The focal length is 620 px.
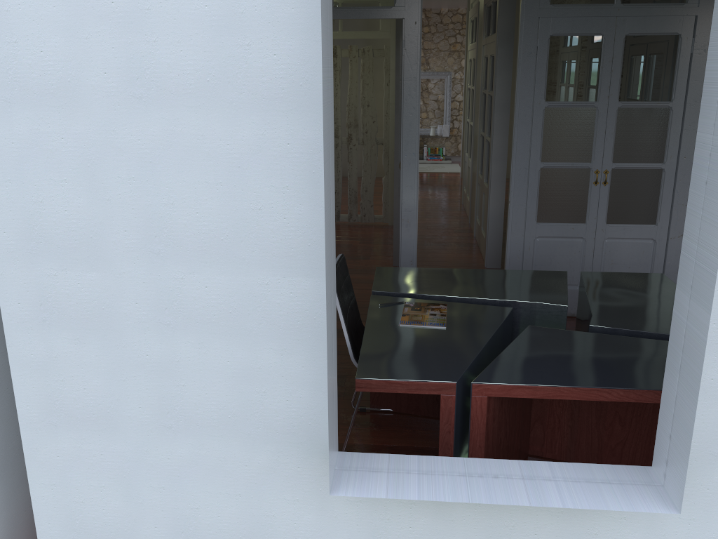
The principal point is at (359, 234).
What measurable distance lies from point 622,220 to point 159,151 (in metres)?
3.77

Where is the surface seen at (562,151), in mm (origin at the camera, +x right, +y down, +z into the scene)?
(1467, -596, 4470)

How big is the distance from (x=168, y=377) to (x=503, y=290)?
204cm

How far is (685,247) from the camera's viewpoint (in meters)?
1.66

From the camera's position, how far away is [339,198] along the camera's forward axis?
25.0 ft

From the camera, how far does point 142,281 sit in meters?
1.85

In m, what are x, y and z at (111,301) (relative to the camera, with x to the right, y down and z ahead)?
(-0.75, 0.20, 1.87)

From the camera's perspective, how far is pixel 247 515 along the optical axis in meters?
2.03

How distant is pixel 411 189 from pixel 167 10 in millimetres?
3111

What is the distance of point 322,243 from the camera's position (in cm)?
177

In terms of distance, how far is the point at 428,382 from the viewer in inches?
95.7

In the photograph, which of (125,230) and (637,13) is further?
(637,13)

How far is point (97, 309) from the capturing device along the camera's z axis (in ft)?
6.18

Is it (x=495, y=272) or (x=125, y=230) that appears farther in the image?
(x=495, y=272)

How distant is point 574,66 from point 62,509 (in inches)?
155

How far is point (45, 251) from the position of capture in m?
1.85

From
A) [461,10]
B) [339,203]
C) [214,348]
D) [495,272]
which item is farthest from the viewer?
[461,10]

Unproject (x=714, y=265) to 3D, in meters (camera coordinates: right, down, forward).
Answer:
(0.86, 0.07, 1.50)

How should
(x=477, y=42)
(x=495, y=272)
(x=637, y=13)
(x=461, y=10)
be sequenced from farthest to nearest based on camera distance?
(x=461, y=10), (x=477, y=42), (x=637, y=13), (x=495, y=272)

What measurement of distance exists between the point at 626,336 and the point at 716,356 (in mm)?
1096

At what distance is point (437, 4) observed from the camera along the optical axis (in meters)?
11.4

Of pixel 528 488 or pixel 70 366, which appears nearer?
pixel 528 488

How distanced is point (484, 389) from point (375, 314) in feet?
2.65
